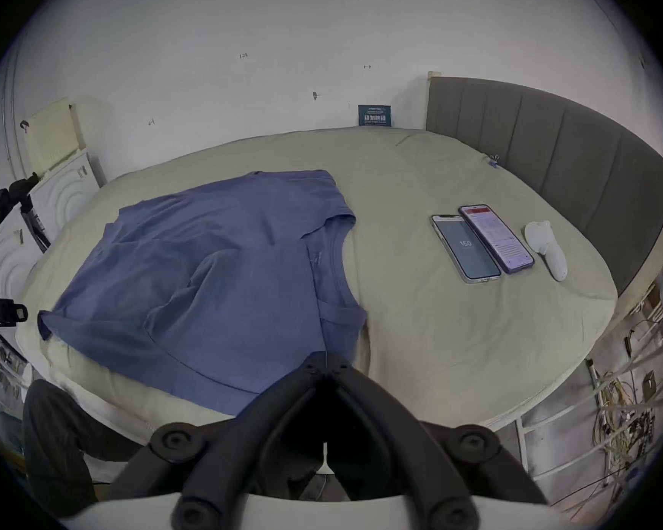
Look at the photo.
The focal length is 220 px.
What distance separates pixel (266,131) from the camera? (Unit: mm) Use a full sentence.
Seen from the camera, pixel (266,131) lies at a depth of 957 mm.
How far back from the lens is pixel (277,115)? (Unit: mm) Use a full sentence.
Relative to the camera, pixel (277,115) sits at a depth of 906 mm.
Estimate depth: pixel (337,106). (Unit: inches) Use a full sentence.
Pixel (337,106) lies at roughly 35.7 in from the camera.
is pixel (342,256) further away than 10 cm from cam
Yes
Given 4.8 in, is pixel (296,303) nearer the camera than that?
No
